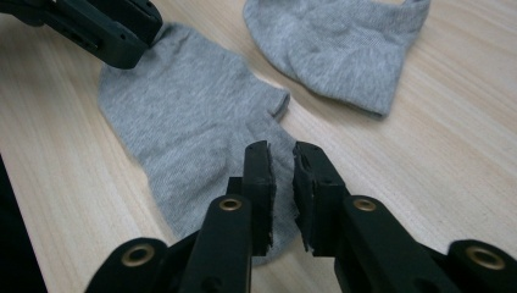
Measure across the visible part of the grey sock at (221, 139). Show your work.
True size ~ 8.0 cm
Opposite edges: (149, 182), (288, 100)
Size in the image = sqrt((288 - 149)**2 + (182 - 100)**2) = 161 px
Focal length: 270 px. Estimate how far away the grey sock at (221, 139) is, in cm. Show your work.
Distance = focal length * true size / size in the image = 270 * 8.0 / 161 = 13.4 cm
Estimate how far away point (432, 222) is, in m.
0.113
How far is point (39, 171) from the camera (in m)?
0.140
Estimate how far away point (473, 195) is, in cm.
11.6
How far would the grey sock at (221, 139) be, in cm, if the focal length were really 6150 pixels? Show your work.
Distance = focal length * true size / size in the image = 6150 * 8.0 / 161 = 305.6 cm
